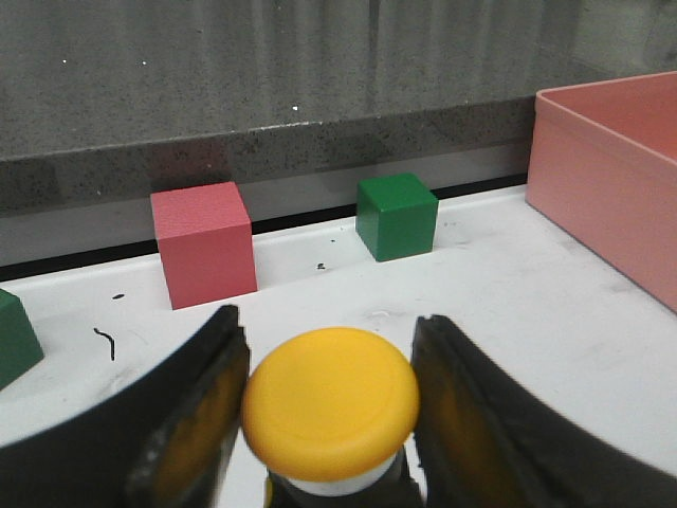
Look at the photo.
The spot at pixel column 55, row 142 is at a depth of 359 mm.
The spot at pixel column 5, row 137 is at a depth of 366 mm.
The spot at pixel column 608, row 334 is at a depth of 344 mm.
